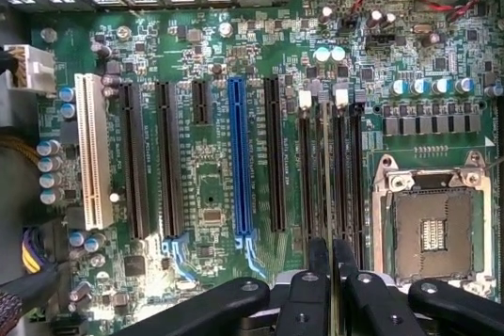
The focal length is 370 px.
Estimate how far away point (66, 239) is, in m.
0.211
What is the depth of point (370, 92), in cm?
22.5
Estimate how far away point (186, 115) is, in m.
0.220
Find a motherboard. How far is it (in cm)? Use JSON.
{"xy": [227, 137], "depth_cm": 22.2}
